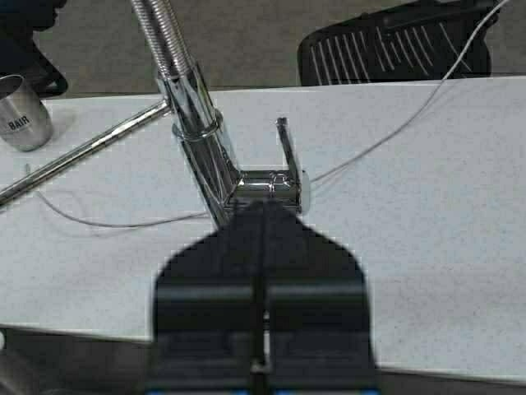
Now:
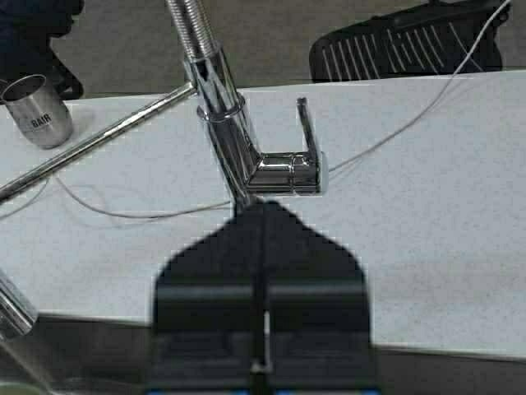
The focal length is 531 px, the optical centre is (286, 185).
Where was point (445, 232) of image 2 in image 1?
[431, 246]
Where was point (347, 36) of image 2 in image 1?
[335, 34]
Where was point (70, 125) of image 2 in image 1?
[50, 125]
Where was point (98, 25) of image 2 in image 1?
[83, 17]
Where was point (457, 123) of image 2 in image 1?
[445, 131]
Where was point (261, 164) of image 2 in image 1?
[241, 182]
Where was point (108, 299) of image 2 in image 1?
[84, 312]
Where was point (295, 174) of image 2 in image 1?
[275, 194]
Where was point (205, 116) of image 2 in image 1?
[181, 134]
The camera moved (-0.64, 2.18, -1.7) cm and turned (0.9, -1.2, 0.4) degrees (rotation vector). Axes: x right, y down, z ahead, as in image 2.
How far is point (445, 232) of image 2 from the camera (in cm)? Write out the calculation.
Same point in image 1: (431, 246)
Lens distortion: small
Corrected for the turn = (431, 246) rotated by (-0.9, 1.2, -0.4) degrees = (444, 254)
Disparity in y = 254 - 232 = 22 px
Pixels from centre = 254 - 185 = 69 px
Depth = (focal length * move down - pixels from centre * move ahead) / disparity = (531 * 2.18 - 69 * (-1.7)) / 22 = (1157.58 - (-117.3)) / 22 = 1274.88 / 22 = 57.9 cm
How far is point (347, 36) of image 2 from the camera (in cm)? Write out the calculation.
Same point in image 1: (335, 34)
Lens distortion: small
Corrected for the turn = (335, 34) rotated by (-0.9, 1.2, -0.4) degrees = (345, 42)
Disparity in y = 42 - 36 = 6 px, too small to triangulate
Depth ≈ 151.1 cm
